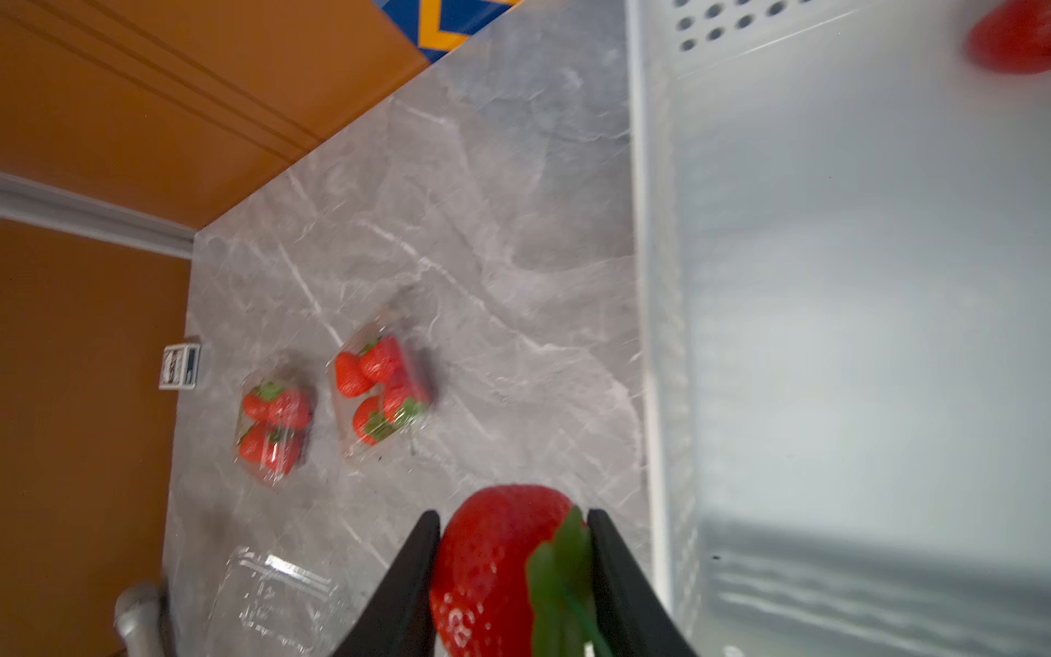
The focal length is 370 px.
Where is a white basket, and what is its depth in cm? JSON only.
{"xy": [844, 165], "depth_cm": 19.7}
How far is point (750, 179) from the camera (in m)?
0.22
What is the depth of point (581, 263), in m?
0.27
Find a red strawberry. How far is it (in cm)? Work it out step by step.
Position in the image: (356, 384)
Opposite edges: (337, 355), (361, 394)
Size in pixels = √((361 - 337)² + (394 - 355)²) = 46 px
Real size ≈ 4.2 cm
Distance from the camera = focal length · real size / size in pixels = 370 · 4.2 / 46 = 33.8 cm
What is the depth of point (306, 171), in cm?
49.6
